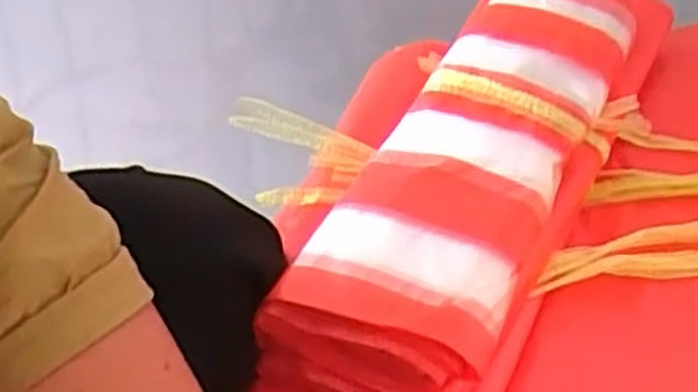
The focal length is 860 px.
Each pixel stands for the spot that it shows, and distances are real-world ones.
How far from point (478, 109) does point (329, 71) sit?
0.946 metres

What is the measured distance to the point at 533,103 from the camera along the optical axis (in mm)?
458

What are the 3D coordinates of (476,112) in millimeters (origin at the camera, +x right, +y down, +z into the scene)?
(67, -44, 454)

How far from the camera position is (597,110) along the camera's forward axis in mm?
483

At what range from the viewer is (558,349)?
419 millimetres

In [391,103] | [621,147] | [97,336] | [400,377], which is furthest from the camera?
[391,103]

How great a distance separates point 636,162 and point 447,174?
0.478 feet

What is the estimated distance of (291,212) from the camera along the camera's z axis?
20.05 inches

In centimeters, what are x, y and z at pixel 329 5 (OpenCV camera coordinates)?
(-2.7, -26.6, 119.3)

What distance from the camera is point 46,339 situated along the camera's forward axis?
0.296 m

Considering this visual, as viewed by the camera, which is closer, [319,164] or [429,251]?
[429,251]

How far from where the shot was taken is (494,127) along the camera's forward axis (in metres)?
0.444

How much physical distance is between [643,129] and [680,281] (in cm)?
10.5

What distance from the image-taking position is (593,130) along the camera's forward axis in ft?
1.579

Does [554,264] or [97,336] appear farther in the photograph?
[554,264]

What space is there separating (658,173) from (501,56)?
4.54 inches

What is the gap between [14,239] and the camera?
0.308 metres

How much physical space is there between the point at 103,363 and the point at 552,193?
0.238 m

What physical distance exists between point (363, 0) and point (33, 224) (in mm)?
891

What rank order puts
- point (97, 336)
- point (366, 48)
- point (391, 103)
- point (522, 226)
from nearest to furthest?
1. point (97, 336)
2. point (522, 226)
3. point (391, 103)
4. point (366, 48)

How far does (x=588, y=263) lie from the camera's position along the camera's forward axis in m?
0.445

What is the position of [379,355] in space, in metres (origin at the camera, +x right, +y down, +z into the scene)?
(0.013, 0.068, 0.368)

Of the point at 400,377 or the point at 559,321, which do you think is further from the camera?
the point at 559,321
